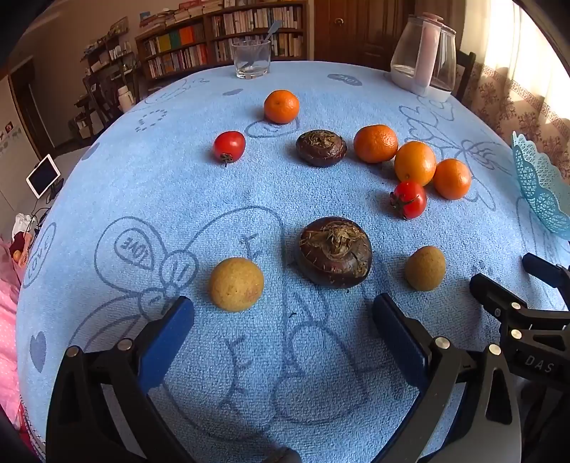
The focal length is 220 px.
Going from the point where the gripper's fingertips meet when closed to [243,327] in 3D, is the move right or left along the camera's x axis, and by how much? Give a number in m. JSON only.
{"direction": "left", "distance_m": 0.019}

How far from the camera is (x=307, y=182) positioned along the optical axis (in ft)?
0.54

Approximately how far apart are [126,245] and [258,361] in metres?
0.12

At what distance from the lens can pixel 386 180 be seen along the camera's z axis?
0.17 meters

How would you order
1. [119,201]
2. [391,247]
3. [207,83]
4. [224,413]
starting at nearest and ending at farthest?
[224,413], [391,247], [119,201], [207,83]

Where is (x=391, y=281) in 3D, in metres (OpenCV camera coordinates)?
(0.064, 0.027, 0.115)

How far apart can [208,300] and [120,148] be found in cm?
23.9

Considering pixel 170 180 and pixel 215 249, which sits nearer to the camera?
pixel 215 249

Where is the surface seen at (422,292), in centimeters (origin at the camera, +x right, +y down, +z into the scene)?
(8.3, 3.4, 10.9)

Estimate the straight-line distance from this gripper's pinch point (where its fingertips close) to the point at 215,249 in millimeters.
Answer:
49

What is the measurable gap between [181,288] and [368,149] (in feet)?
0.56

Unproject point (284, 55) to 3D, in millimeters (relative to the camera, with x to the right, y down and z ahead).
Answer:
(9, -1465, 1342)

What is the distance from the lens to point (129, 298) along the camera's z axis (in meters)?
0.11

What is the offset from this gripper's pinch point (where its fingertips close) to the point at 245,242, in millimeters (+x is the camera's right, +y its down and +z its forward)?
(-23, -30, 3)

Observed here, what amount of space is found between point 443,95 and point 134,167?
0.55 meters

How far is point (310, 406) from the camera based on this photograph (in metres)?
0.08

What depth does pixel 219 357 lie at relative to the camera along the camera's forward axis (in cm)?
9.2

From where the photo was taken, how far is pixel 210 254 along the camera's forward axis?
0.421 ft

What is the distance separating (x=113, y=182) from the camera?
0.17 meters

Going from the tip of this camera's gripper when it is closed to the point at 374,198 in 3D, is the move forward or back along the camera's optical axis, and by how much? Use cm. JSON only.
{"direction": "forward", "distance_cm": 2.2}

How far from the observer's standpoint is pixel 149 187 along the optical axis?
166 millimetres

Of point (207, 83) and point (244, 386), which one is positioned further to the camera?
point (207, 83)

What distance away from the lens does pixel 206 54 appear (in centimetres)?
136.3

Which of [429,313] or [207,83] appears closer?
[429,313]

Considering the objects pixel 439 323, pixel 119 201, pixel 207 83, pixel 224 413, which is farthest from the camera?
pixel 207 83

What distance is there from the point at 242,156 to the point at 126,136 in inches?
7.64

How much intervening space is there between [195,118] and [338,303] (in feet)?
0.86
